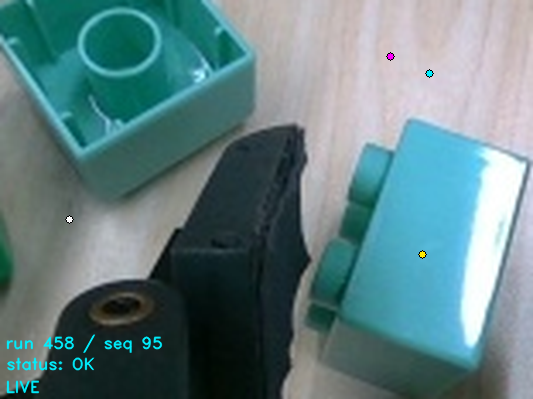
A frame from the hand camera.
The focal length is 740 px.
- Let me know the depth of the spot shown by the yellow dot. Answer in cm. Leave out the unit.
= 9.9
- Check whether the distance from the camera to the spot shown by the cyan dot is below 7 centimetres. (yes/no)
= no
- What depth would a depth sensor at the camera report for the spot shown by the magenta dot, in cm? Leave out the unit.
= 14.7
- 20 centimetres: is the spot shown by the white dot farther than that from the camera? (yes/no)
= no
